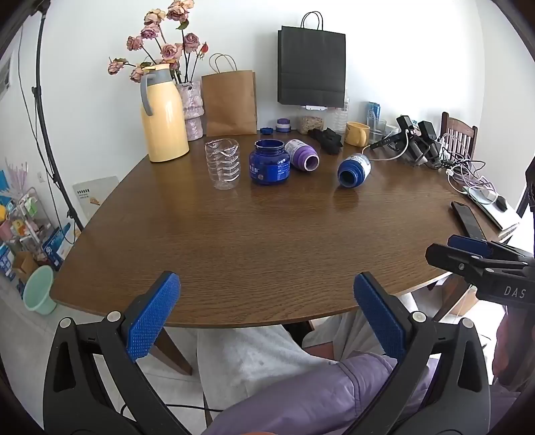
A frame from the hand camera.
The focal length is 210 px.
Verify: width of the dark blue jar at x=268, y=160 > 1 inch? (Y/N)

Y

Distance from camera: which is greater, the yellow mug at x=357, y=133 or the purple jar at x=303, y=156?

The yellow mug

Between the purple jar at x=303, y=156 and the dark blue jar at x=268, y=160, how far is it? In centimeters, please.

9.7 centimeters

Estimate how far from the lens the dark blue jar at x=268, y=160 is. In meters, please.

0.397 meters

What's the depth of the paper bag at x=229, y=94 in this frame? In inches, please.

26.8 inches

